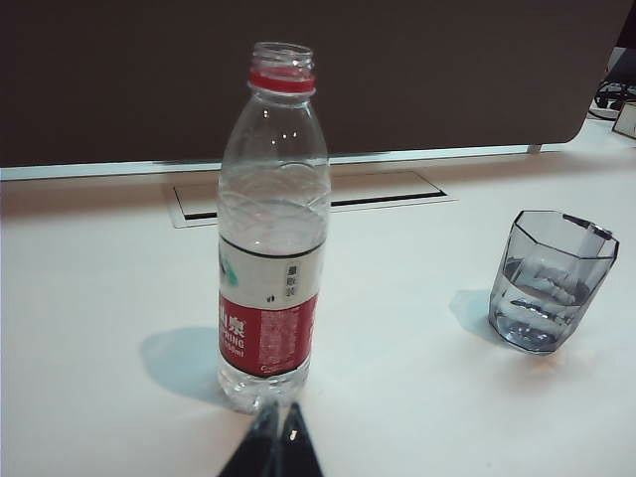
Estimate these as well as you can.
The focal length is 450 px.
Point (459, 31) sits 669 mm from the camera.
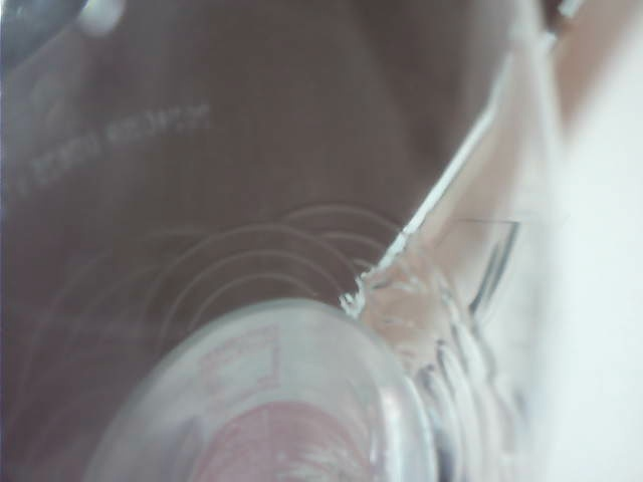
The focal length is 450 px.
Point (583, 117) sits 430 mm from the camera.
